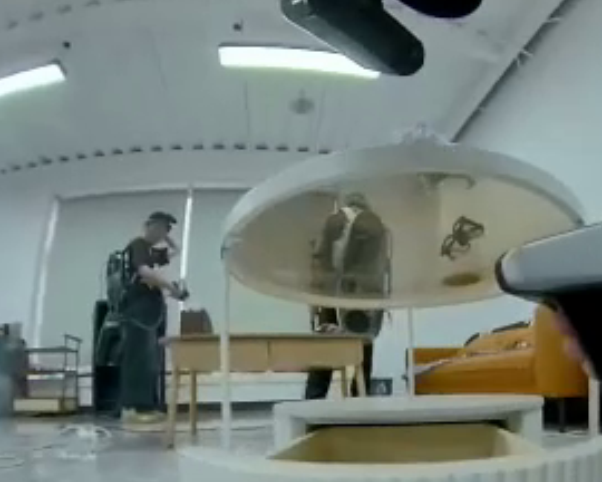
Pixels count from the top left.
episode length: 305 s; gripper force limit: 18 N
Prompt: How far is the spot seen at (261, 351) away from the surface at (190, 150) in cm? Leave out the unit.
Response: 334

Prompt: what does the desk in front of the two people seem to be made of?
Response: it seems to be made of wood.

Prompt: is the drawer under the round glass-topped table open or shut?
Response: it looks open.

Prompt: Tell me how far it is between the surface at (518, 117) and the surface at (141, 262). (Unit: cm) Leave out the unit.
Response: 298

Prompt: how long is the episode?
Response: the episode is 305 s long.

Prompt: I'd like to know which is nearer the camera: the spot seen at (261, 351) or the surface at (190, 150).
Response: spot seen at (261, 351)

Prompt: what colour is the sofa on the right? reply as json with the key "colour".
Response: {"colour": "orange"}

